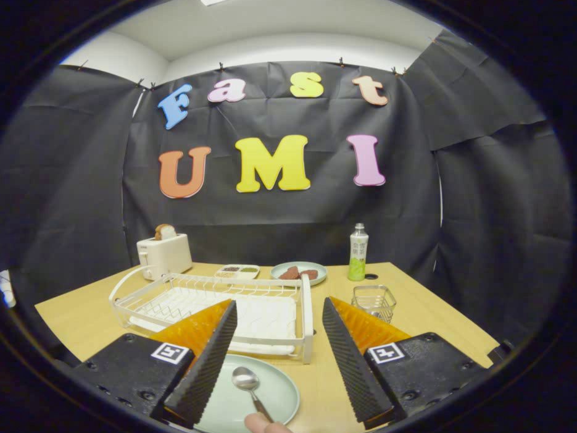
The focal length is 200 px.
<question>Give a pixel on a small divided dish, and its distance along the optical axis in m.</question>
<answer>column 239, row 271, 0.742 m</answer>
<question>Point to the white dish rack.</question>
<answer>column 265, row 314</answer>
<question>Compute the depth of the white toaster in camera coordinates. (in m)</question>
<answer>0.585</answer>
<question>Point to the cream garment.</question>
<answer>Cream garment not visible.</answer>
<question>Calculate the distance from the green-labelled bottle at column 357, row 251 to the spot at column 302, row 182. (in m)</question>
<answer>0.450</answer>
